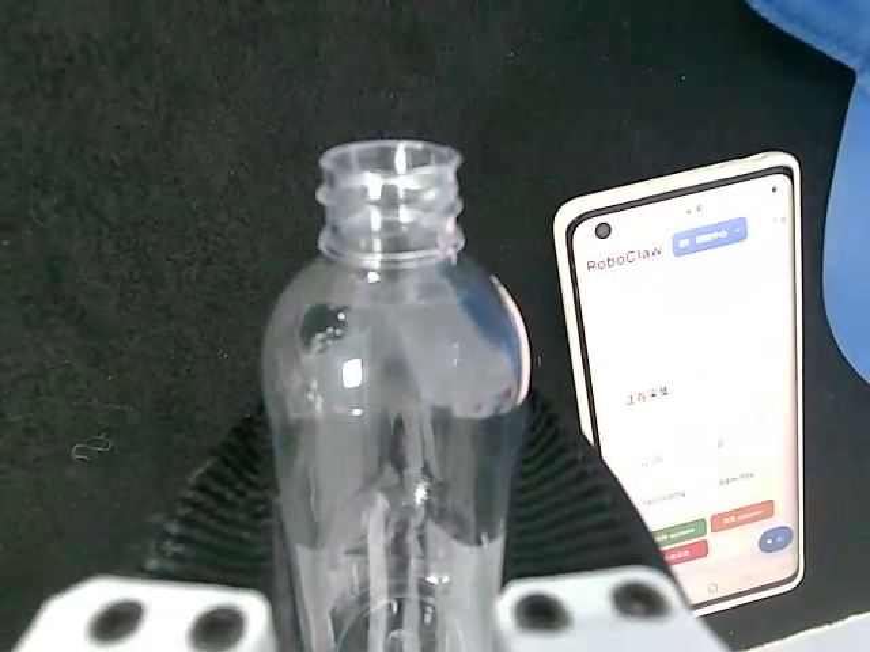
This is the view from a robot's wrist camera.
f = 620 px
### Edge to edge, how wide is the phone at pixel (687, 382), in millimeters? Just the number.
78

